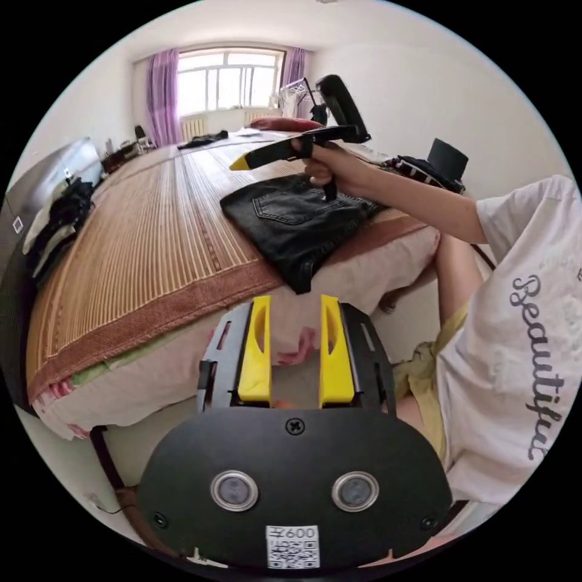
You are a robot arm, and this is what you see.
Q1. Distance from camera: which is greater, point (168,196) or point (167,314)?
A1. Point (168,196).

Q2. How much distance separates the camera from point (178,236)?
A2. Around 48.8 cm.

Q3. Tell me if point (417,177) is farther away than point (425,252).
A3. Yes.

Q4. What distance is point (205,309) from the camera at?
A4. Around 37.2 cm.

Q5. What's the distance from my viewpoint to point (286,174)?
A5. Around 80.9 cm.

